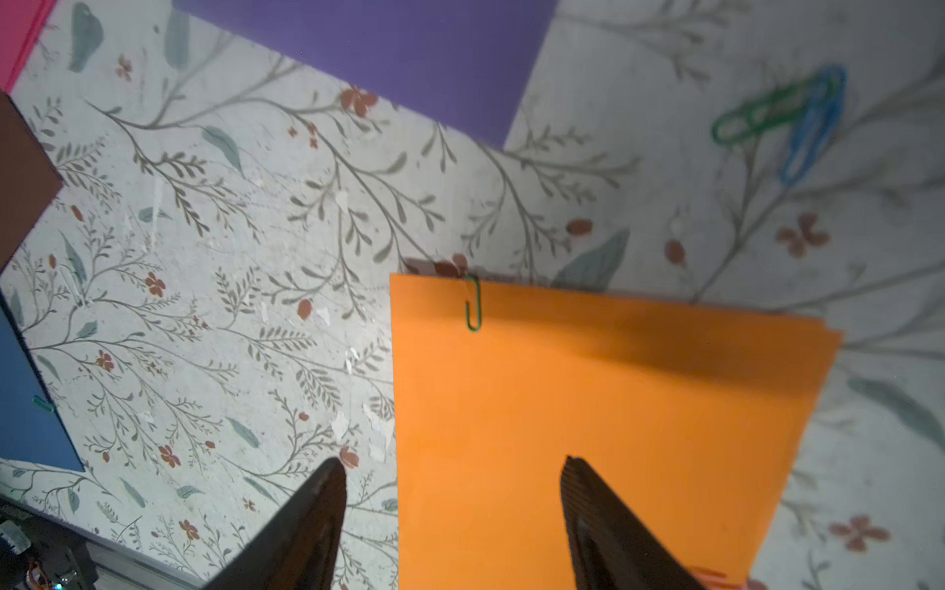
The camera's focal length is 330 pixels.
Would a gripper starting at the right edge of the image have less or more risk of hitting the blue paperclip near column 818, row 124 than one at the left edge?
Answer: more
After a left-right mirror of this image, would the blue paperclip near column 818, row 124 sit in the left or right half?
Answer: left
To group a napkin with the dark green paperclip near column 775, row 109, which side of the photo, left or right, should it be placed on?
Answer: right
